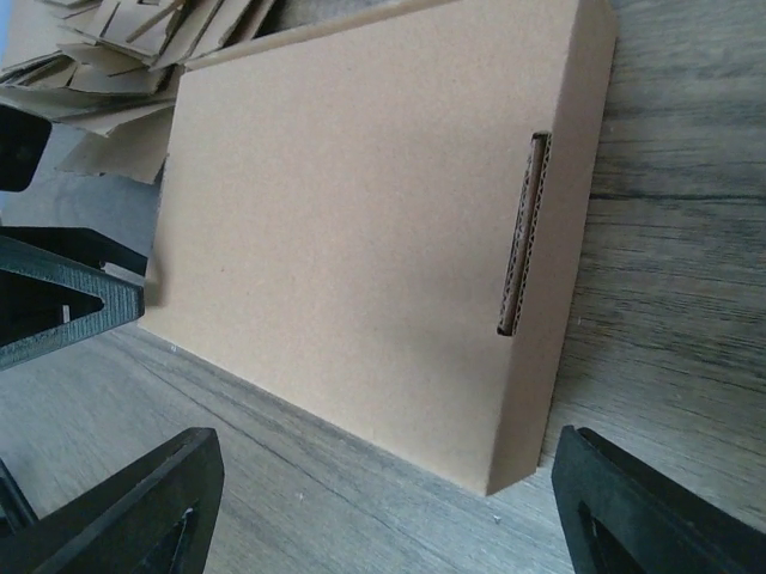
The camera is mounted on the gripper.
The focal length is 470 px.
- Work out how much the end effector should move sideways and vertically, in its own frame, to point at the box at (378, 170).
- left 0.3 cm / up 4.4 cm
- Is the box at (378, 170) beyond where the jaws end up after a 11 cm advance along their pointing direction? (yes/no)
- no
